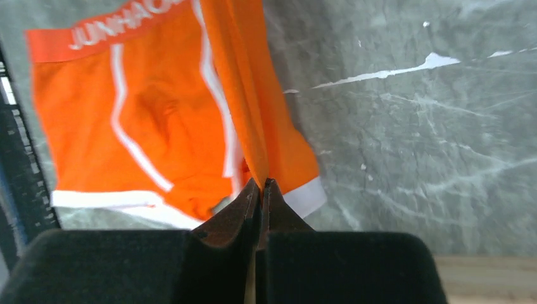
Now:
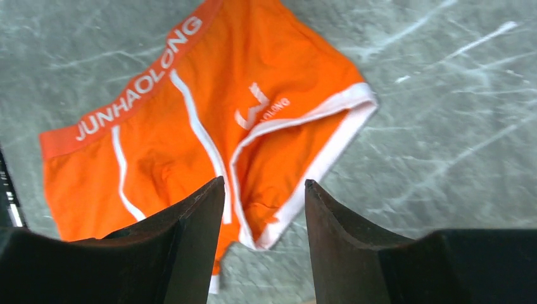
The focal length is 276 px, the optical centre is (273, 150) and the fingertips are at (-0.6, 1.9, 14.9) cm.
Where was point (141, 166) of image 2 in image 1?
[141, 97]
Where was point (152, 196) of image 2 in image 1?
[150, 131]
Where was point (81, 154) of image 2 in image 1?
[75, 67]
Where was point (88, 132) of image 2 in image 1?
[85, 42]
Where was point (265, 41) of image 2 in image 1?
out of view
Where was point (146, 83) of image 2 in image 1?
[159, 1]
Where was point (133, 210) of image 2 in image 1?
[129, 142]
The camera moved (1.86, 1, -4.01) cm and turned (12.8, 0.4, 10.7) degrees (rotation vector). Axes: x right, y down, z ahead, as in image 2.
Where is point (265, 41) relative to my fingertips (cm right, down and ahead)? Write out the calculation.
Same point in image 1: out of view, so can't triangulate
Depth ≈ 23.9 cm
Right of the camera = (x - centre x) * depth / focal length = (265 - 273) * 23.9 / 276 = -0.7 cm
Down from the camera = (y - centre y) * depth / focal length = (41 - 150) * 23.9 / 276 = -9.4 cm
Offset = (right, down, depth) - fingertips = (-0.7, -9.4, 23.9) - (-0.6, 1.9, 14.9) = (-0.1, -11.3, 9.0) cm
Between the fingers? no
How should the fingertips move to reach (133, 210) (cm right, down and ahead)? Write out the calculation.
Same point in image 1: (129, 142)
Lens distortion: small
Corrected for the turn = (129, 142) rotated by (-12.8, -0.4, -10.7) degrees = (129, 232)
Disparity in y = 232 - 210 = 22 px
Pixels from centre = 232 - 150 = 82 px
Depth = (focal length * move down - pixels from centre * move ahead) / disparity = (276 * 1 - 82 * (-4.01)) / 22 = (276 - (-328.82)) / 22 = 604.82 / 22 = 27.5 cm
Right of the camera = (x - centre x) * depth / focal length = (133 - 273) * 27.5 / 276 = -13.9 cm
Down from the camera = (y - centre y) * depth / focal length = (210 - 150) * 27.5 / 276 = 6.0 cm
Offset = (right, down, depth) - fingertips = (-13.9, 6.0, 27.5) - (-0.6, 1.9, 14.9) = (-13.3, 4.1, 12.6) cm
Between the fingers? no
